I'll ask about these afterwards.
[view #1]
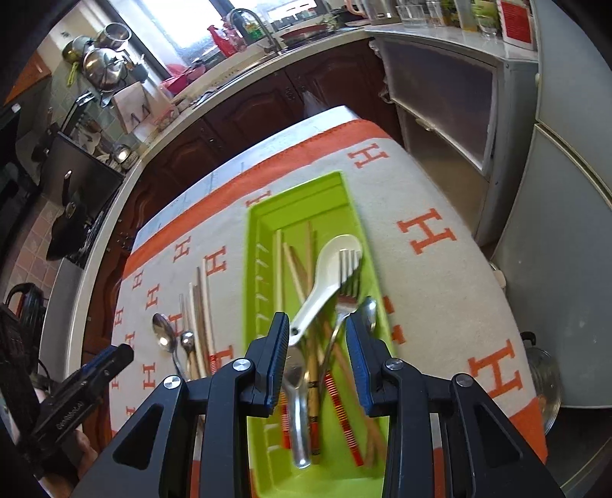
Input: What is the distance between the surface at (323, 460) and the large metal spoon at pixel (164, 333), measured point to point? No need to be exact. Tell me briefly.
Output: Best guess: 0.27 m.
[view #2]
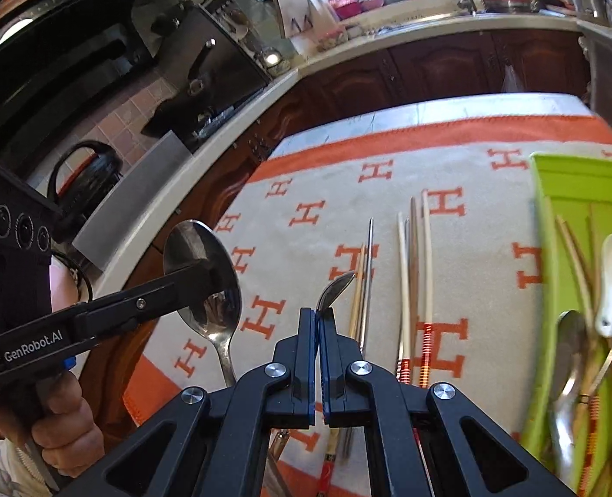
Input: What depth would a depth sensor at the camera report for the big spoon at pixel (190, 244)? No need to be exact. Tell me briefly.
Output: 0.14 m.
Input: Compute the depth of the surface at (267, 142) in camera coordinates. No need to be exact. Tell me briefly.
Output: 0.76 m, roughly.
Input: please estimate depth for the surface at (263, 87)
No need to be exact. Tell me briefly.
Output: About 0.89 m from the camera.
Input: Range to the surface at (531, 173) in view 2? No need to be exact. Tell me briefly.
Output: Approximately 0.20 m.
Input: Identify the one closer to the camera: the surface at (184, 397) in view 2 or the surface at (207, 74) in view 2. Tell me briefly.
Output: the surface at (184, 397) in view 2
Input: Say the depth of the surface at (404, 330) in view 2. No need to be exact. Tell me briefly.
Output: I'd say 0.18 m.
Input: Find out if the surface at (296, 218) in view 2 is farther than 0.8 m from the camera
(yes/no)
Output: No.
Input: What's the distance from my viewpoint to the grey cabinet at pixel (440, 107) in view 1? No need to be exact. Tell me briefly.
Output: The camera is 0.50 m from the grey cabinet at pixel (440, 107) in view 1.
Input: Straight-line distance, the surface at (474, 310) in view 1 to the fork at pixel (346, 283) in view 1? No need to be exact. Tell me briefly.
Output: Roughly 0.12 m.
